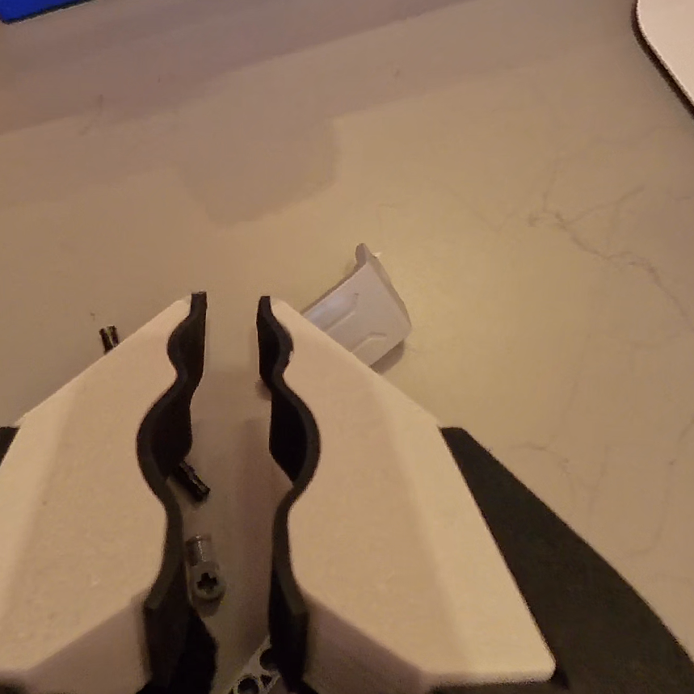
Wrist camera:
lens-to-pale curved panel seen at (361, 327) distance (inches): 6.9
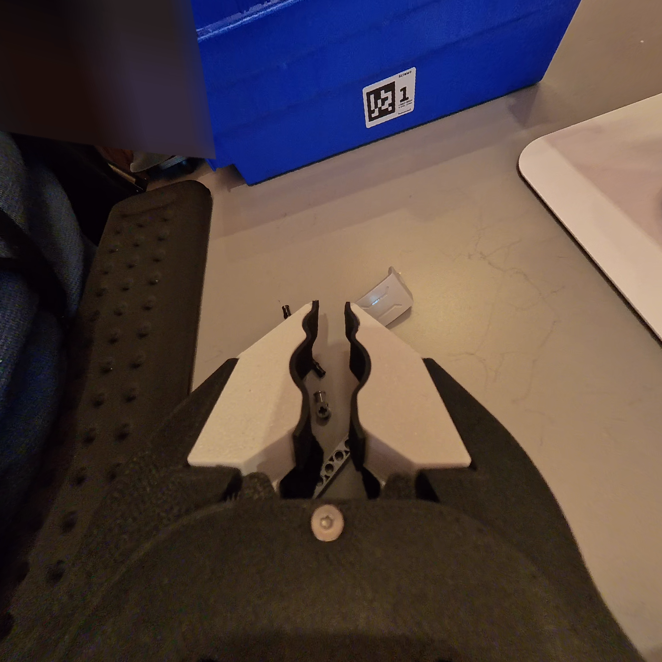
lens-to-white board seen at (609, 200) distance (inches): 6.9
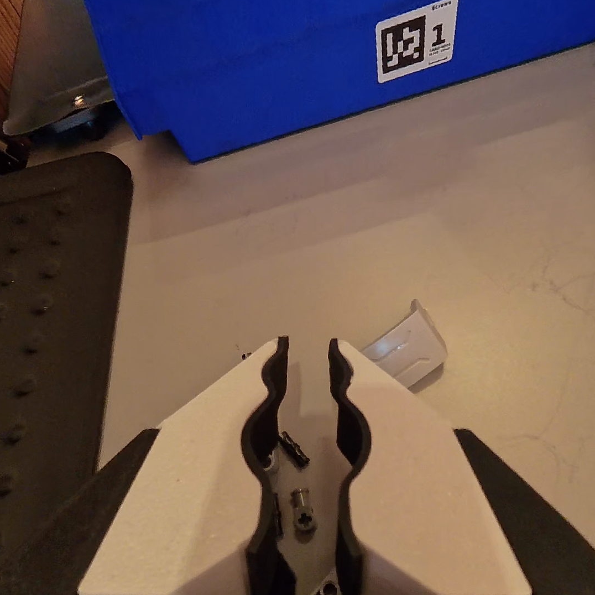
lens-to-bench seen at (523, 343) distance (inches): 7.1
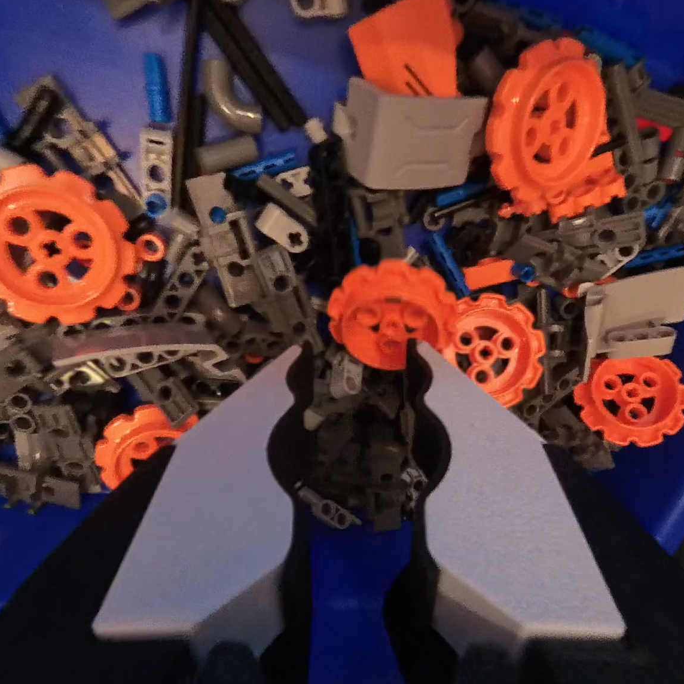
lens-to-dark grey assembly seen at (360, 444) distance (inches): 7.1
